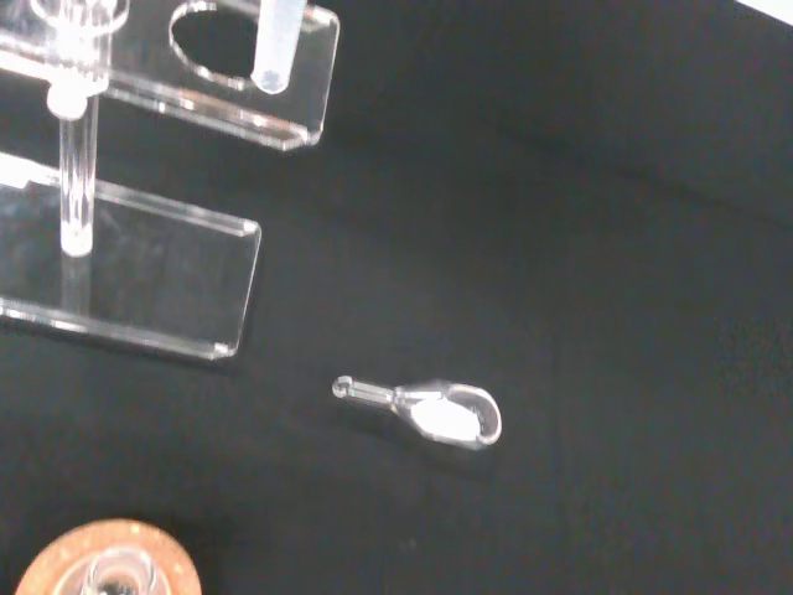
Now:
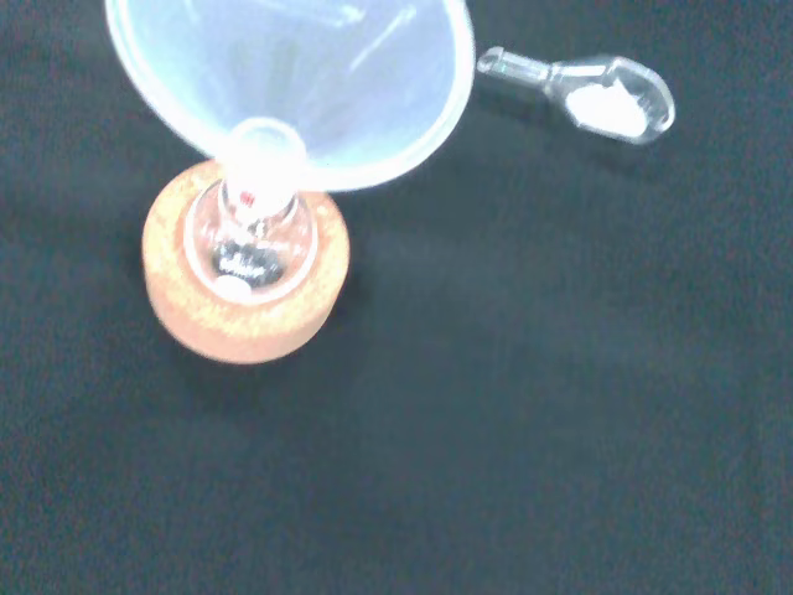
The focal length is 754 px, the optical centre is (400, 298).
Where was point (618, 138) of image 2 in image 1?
[457, 444]
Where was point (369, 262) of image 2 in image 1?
[226, 594]
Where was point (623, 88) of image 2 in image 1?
[459, 404]
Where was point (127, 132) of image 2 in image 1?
[5, 484]
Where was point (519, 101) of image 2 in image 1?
[371, 413]
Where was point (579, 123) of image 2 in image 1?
[423, 432]
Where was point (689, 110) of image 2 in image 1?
[519, 409]
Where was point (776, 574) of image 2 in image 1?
out of view
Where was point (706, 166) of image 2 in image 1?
[532, 462]
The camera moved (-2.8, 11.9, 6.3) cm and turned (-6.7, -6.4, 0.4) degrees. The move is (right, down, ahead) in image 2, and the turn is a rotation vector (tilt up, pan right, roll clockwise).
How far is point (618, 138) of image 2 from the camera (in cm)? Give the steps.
Match in image 1: (457, 444)
Lens distortion: small
Without the rotation = (457, 444) rotated by (6.7, 6.4, -0.4) degrees = (542, 355)
Parallax in y = 355 − 138 = 217 px
Pixels from centre = 355 − 298 = 57 px
Depth = (focal length × move down − pixels from centre × move ahead) / parallax = (754 × 11.9 − 57 × 6.3) / 217 = (8972.6 − 359.1) / 217 = 8613.5 / 217 = 39.7 cm
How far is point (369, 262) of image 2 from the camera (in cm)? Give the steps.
Match in image 1: (226, 594)
Lens distortion: small
Without the rotation = (226, 594) rotated by (6.7, 6.4, -0.4) degrees = (319, 493)
Parallax in y = 493 − 262 = 231 px
Pixels from centre = 493 − 298 = 195 px
Depth = (focal length × move down − pixels from centre × move ahead) / parallax = (754 × 11.9 − 195 × 6.3) / 231 = (8972.6 − 1228.5) / 231 = 7744.1 / 231 = 33.5 cm
